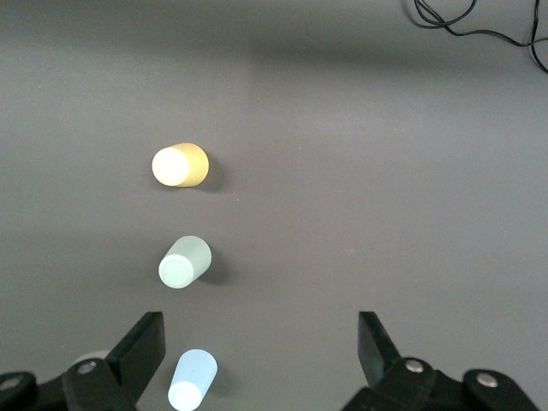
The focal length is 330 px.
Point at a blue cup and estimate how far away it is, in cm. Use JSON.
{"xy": [192, 382], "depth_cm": 55.0}
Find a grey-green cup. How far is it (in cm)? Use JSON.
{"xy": [185, 262], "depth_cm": 51.2}
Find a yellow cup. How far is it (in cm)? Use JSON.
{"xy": [180, 164], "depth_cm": 49.3}
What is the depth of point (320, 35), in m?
0.54
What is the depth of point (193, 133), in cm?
56.8
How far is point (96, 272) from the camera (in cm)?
61.3
